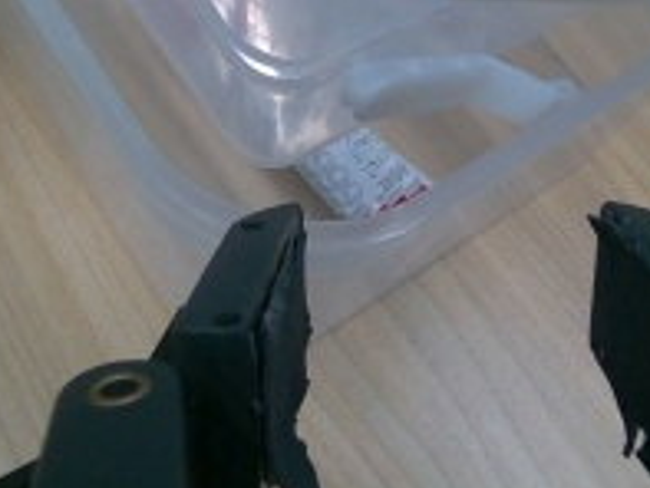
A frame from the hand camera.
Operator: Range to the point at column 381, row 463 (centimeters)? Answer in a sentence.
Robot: From the lens, the point at column 381, row 463 is about 20.5 centimeters away.
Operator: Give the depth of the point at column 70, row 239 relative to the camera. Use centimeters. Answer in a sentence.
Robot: In this image, the depth of the point at column 70, row 239 is roughly 21.5 centimeters.
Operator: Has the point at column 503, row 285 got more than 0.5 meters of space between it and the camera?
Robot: No.
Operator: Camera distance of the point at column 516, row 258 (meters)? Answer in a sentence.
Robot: The z-distance from the camera to the point at column 516, row 258 is 0.237 meters.
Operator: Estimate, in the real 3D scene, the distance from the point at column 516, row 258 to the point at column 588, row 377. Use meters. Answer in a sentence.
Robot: The vector from the point at column 516, row 258 to the point at column 588, row 377 has a length of 0.045 meters.
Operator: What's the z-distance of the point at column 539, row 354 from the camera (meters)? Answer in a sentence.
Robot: Seen from the camera, the point at column 539, row 354 lies at a depth of 0.226 meters.
